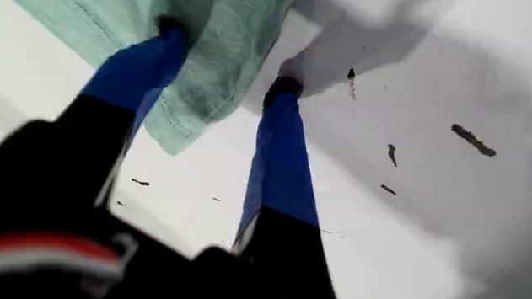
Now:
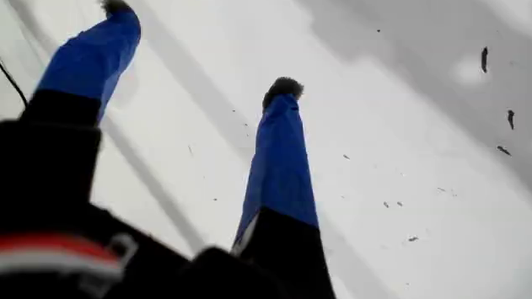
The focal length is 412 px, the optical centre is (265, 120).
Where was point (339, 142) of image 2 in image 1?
[194, 181]
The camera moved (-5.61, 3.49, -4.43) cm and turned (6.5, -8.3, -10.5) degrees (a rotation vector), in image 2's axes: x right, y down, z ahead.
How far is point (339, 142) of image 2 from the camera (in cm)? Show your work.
Same point in image 1: (194, 181)
Lens distortion: small
With the camera's turn undone = (194, 181) rotated by (-6.5, 8.3, 10.5) degrees = (239, 219)
Shift in x = 239 − 339 = -100 px
Pixels from centre = 239 − 265 = -26 px
Depth = (focal length × move right − pixels from centre × move ahead) ÷ shift = (412 × (-5.61) − (-26) × (-4.43)) ÷ (-100) = (-2311.32 − 115.18) ÷ (-100) = -2426.5 ÷ (-100) = 24.3 cm
